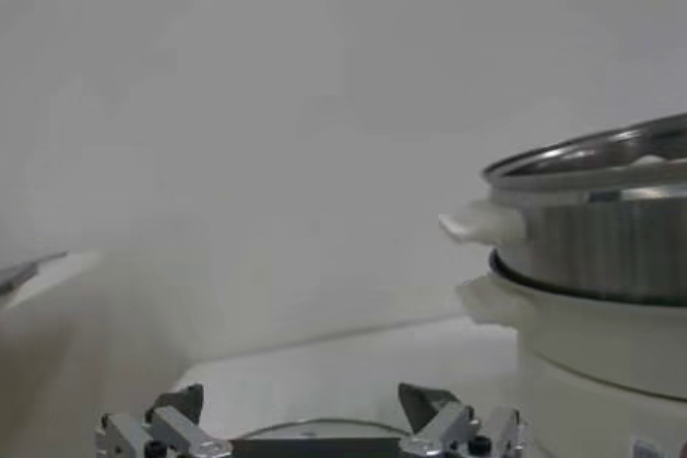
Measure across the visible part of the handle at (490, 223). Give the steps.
True size ~ 5.8 cm
Endpoints: (439, 223), (525, 223)
Apparent size = 525 - 439 = 86 px
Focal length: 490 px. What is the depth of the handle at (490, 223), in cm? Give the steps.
Depth = focal length * true size / apparent size = 490 * 5.8 / 86 = 33.0 cm
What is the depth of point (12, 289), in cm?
43.0
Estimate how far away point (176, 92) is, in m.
0.66
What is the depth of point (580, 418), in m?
0.31
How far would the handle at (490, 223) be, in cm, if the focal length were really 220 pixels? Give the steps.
Depth = focal length * true size / apparent size = 220 * 5.8 / 86 = 14.8 cm
